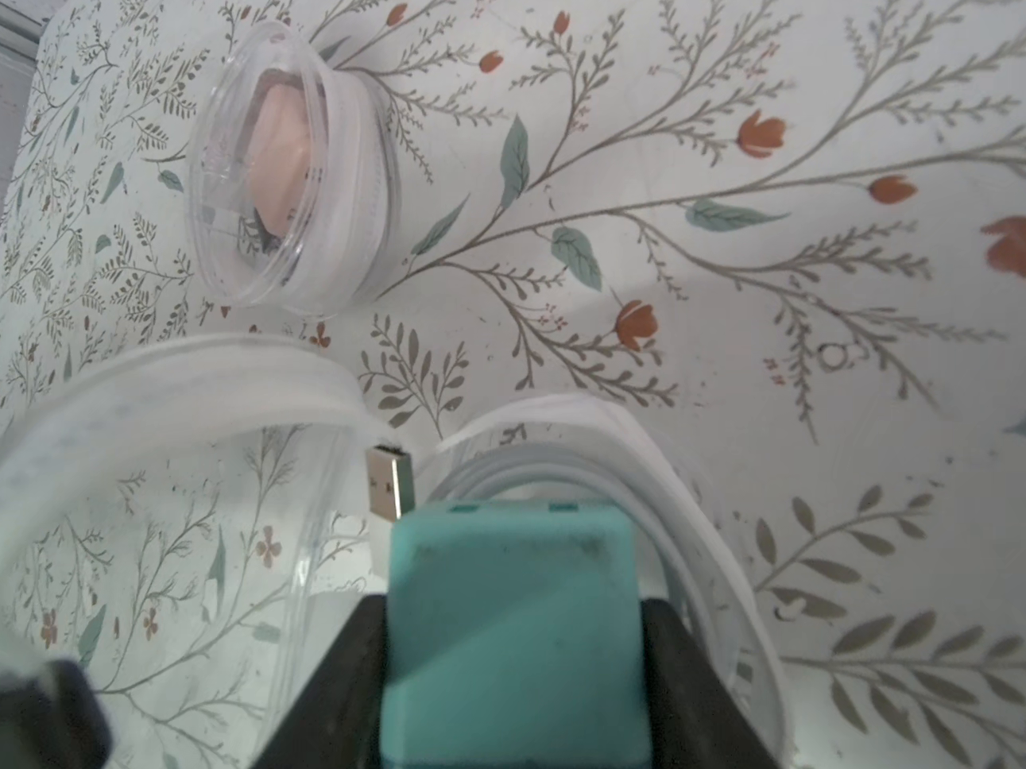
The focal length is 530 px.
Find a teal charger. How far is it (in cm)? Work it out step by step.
Location: (514, 713)
Endpoints: (387, 657), (643, 657)
Apparent size = 643 − 387 = 256 px
True size ≈ 3.7 cm
Distance = focal length × true size / apparent size = 530 × 3.7 / 256 = 7.7 cm
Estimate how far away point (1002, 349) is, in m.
0.10
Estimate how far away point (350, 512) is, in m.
0.19
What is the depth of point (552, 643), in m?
0.08
